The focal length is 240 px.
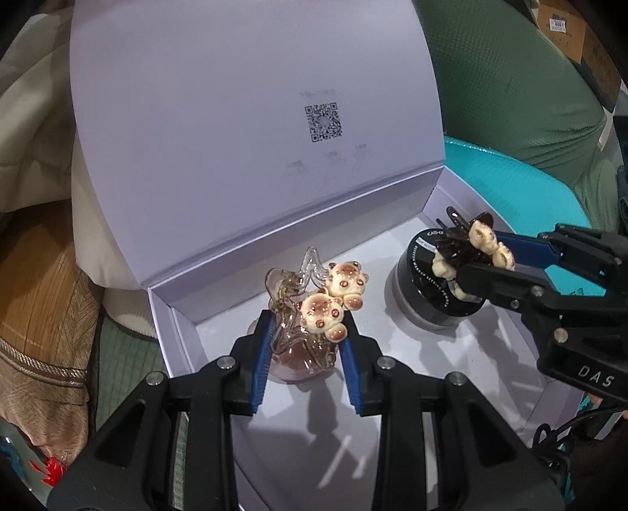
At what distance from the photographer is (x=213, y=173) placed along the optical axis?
0.09 meters

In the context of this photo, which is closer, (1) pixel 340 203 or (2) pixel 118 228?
(2) pixel 118 228

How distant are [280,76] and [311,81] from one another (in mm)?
16

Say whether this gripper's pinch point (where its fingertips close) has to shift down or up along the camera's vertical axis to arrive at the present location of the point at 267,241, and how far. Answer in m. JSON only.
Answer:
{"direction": "up", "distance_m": 0.040}

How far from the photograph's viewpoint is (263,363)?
0.08 metres

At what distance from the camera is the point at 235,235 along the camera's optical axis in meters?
0.11

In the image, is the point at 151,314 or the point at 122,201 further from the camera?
the point at 151,314

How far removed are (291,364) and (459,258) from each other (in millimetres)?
102

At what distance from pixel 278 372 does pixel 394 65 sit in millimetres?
194

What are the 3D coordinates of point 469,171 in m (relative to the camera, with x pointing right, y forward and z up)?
(0.224, 0.263, 0.112)

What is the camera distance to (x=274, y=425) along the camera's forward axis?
4.33 inches

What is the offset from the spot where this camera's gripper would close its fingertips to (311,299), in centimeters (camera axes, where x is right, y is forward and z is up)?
(0.2, -3.5, 1.6)

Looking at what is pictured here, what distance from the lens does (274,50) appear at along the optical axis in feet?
0.27

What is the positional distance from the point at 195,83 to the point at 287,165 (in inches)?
2.28

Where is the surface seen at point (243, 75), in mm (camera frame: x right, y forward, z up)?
(-27, 81, 77)

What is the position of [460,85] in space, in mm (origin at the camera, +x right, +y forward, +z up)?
(253, 263, 273)

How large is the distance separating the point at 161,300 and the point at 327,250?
10.7cm

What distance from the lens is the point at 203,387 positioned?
62 mm

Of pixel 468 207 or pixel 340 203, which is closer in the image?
pixel 340 203

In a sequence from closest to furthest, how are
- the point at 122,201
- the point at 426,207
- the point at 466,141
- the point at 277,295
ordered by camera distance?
the point at 122,201 < the point at 277,295 < the point at 426,207 < the point at 466,141

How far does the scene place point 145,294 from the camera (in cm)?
12.7

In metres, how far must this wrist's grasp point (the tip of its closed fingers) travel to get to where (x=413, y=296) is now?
0.07

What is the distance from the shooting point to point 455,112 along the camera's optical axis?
304mm

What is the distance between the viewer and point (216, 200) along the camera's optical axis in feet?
0.32

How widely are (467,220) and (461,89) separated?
294 mm

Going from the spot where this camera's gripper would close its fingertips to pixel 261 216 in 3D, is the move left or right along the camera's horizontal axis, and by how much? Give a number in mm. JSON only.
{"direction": "left", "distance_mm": 21}

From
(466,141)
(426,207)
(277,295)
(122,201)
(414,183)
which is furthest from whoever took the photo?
(466,141)
